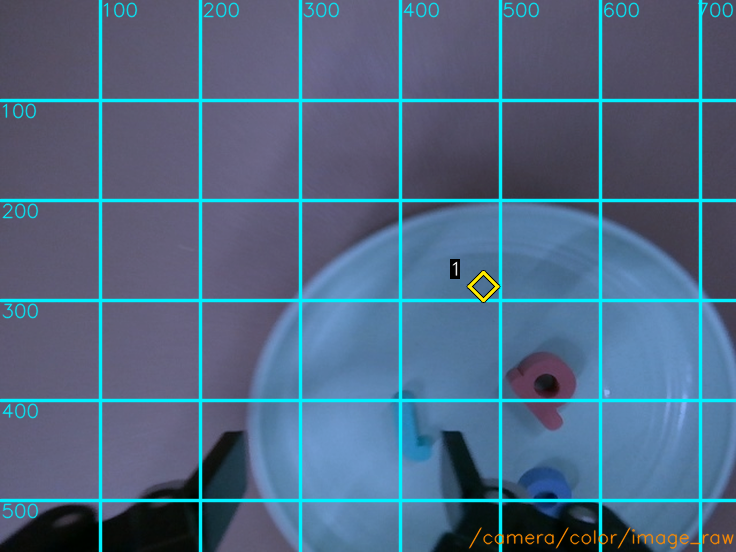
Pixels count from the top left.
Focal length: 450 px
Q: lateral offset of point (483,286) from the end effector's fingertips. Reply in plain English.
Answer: Around 5.6cm right.
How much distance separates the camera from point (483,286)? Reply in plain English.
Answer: Close to 18.1cm.
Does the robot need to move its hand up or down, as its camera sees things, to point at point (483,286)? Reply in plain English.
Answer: Move up in the image.
